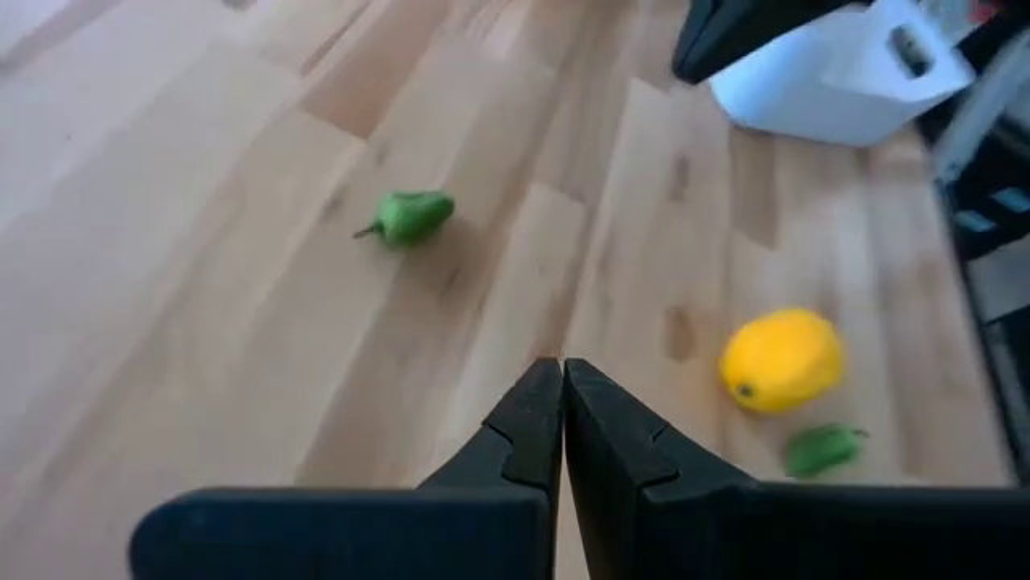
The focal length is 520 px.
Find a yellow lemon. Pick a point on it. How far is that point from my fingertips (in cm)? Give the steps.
Where the fingertips would meet: pixel (566, 385), depth ≈ 11.0 cm
Yellow lemon: pixel (781, 364), depth ≈ 24.9 cm
Ahead = object depth - fingertip depth = 24.9 - 11.0 = 13.9 cm
Right of the fingertips ≈ 11.6 cm
Down from the fingertips ≈ 1.5 cm
Distance = √(ahead² + right² + down²) = √(13.9² + 11.6² + 1.5²) = 18.2 cm
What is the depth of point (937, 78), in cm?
41.6
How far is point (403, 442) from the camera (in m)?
0.21
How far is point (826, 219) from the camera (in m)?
0.39
